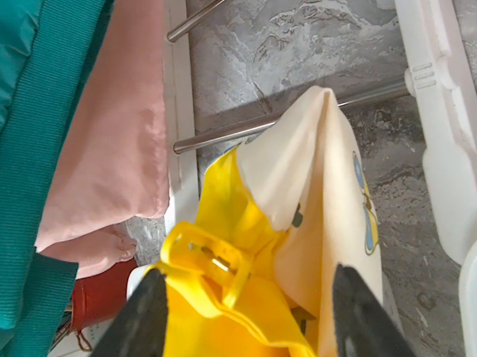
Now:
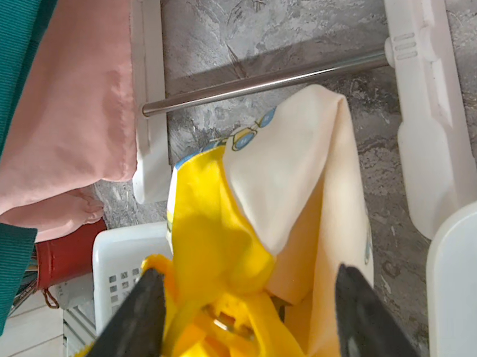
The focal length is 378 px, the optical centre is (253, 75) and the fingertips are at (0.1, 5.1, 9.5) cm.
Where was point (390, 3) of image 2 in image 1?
[407, 35]
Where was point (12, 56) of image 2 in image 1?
[62, 97]
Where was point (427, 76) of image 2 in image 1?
[447, 103]
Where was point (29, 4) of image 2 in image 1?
[78, 50]
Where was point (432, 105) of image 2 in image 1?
[454, 131]
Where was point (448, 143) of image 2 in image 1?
[472, 167]
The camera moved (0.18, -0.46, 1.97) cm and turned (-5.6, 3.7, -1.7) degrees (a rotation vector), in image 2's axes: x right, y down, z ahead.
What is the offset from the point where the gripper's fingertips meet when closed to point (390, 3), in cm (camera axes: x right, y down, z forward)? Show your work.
Same point in image 1: (407, 35)
Lens distortion: small
Corrected for the turn = (407, 35) rotated by (5.6, -3.7, 1.7) degrees = (383, 3)
Disparity in x = 383 − 390 = -7 px, too small to triangulate
Depth by eye ≈ 25.9 cm
Right of the camera ≈ 9.4 cm
Down from the camera ≈ -4.6 cm
Offset = (right, down, depth) − fingertips = (9.4, -4.6, 25.9) − (0.1, 5.1, 9.5) = (9.3, -9.7, 16.4) cm
If I closed now, would that point be between the fingertips? no
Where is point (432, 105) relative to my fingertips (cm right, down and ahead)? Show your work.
Same point in image 1: (454, 131)
Lens distortion: small, but non-square pixels can throw off triangulation
Depth by eye ≈ 24.2 cm
Right of the camera = (x − centre x) × depth / focal length = (432 − 253) × 24.2 / 378 = 11.5 cm
Down from the camera = (y − centre y) × depth / focal length = (105 − 75) × 24.2 / 378 = 1.9 cm
Offset = (right, down, depth) − fingertips = (11.5, 1.9, 24.2) − (0.1, 5.1, 9.5) = (11.4, -3.2, 14.7) cm
If I closed now, would that point be between the fingertips? no
